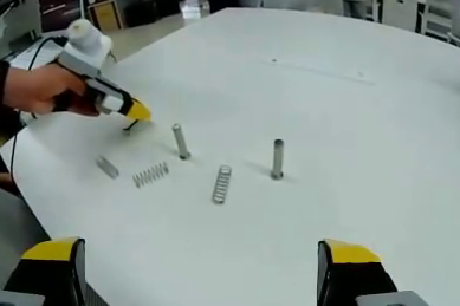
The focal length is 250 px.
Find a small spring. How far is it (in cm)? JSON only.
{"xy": [159, 170], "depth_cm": 35.7}
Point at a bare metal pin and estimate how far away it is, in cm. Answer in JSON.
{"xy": [185, 154], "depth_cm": 36.2}
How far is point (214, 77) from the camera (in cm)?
55.7
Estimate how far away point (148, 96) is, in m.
0.55
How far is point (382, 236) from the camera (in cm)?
20.4
